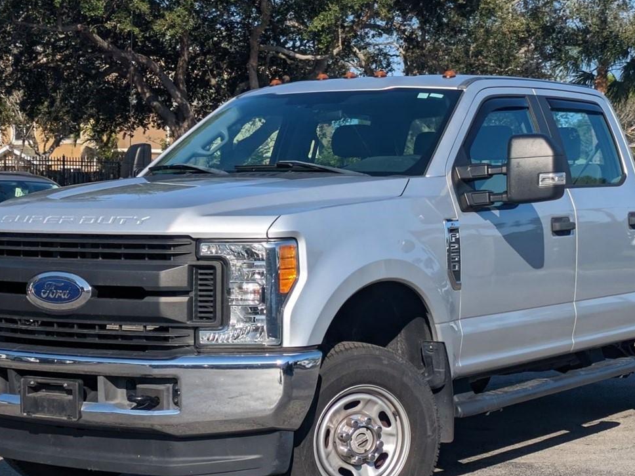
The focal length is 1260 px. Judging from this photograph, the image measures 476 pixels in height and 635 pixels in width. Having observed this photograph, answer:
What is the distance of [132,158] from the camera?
7.78 m

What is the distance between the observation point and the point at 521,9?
4234 centimetres

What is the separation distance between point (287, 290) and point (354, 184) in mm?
928

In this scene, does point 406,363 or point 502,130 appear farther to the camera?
point 502,130

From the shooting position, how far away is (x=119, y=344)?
5.43 meters

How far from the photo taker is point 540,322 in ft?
22.7

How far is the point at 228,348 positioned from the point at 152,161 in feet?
8.37

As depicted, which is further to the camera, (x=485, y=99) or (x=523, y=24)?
(x=523, y=24)

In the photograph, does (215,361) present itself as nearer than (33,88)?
Yes

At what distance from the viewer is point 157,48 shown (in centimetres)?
3602

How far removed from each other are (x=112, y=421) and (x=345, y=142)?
7.32 feet

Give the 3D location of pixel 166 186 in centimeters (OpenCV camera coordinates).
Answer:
(-74, -25, 619)

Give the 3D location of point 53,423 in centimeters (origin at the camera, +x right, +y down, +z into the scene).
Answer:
(-116, 82, 557)

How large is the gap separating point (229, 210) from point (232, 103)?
2.38 meters

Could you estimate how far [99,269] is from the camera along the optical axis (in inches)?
214

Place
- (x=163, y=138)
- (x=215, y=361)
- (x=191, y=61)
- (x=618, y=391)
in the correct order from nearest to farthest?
(x=215, y=361) < (x=618, y=391) < (x=191, y=61) < (x=163, y=138)

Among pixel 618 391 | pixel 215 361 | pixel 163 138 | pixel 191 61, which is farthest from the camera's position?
pixel 163 138

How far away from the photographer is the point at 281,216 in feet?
17.6

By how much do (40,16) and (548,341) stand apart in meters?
27.0

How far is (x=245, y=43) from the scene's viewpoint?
35782mm

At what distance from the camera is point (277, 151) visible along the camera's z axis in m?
7.01

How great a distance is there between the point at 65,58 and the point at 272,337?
32780 millimetres

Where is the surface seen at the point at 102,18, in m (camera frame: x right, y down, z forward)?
(-5.52, -5.62, 32.75)
